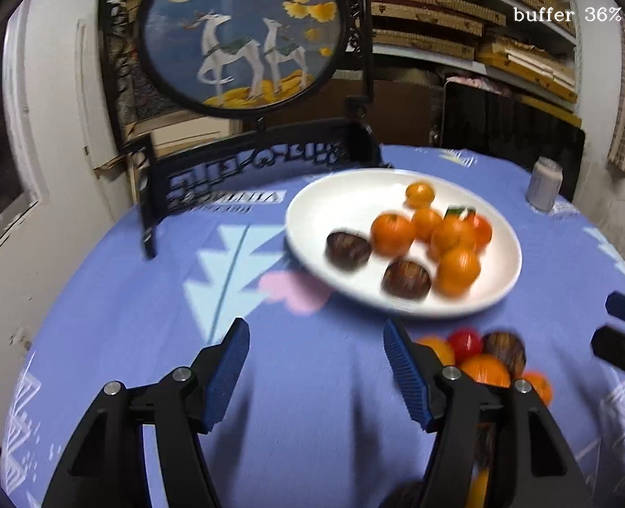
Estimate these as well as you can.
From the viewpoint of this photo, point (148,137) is 27 cm away.
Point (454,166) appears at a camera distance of 47 cm.
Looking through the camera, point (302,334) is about 19 cm away.
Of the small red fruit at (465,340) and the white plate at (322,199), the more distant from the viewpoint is the white plate.
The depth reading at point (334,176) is 33 cm.
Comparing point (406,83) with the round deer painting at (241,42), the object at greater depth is point (406,83).
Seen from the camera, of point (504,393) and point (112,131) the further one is point (112,131).
